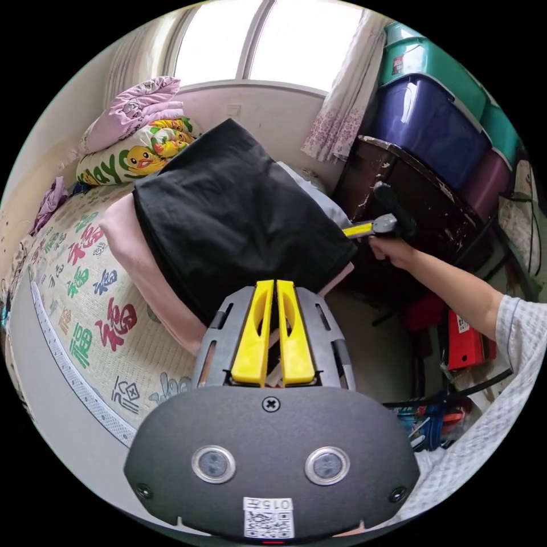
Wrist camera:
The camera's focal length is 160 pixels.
Using depth, how far is point <170, 217> from point <319, 247>?
Answer:
approx. 212 millimeters
Need to know if point <161, 327> is further from the camera than point <379, 212>.
Answer:
no
Say how far point <379, 212> is from point <161, 327>.
Answer:
approx. 802 millimeters
